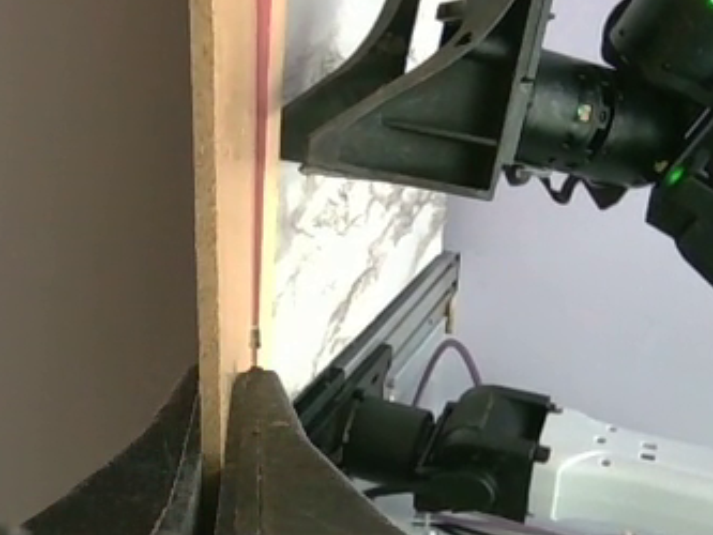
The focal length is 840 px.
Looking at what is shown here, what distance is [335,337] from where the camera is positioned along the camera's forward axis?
59.6cm

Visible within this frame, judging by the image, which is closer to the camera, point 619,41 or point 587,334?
point 619,41

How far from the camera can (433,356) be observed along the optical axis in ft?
2.890

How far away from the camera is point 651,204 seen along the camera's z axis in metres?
0.438

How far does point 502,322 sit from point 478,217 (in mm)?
116

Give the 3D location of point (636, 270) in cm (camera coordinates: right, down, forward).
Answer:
(26.7, 0.3, 83.6)

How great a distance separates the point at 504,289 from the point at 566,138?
18.99 inches

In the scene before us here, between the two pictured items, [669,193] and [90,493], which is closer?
[90,493]

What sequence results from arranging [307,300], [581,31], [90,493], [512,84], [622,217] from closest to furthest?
[90,493], [512,84], [307,300], [581,31], [622,217]

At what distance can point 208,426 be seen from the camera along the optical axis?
0.105 metres

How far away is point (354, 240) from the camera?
599mm

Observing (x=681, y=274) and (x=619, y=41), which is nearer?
(x=619, y=41)

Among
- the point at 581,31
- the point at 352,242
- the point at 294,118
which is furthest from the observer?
the point at 581,31

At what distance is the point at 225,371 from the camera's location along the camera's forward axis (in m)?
0.111

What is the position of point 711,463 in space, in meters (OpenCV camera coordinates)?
(0.219, 0.122, 0.540)

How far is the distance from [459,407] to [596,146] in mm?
236

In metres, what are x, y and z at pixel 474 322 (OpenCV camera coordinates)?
(0.123, 0.058, 0.910)

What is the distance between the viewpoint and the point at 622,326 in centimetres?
85.8

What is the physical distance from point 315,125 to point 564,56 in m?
0.124

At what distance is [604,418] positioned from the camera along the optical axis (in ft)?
2.934

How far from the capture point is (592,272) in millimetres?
852

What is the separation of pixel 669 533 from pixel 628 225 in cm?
36.4

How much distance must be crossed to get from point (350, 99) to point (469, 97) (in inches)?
3.45
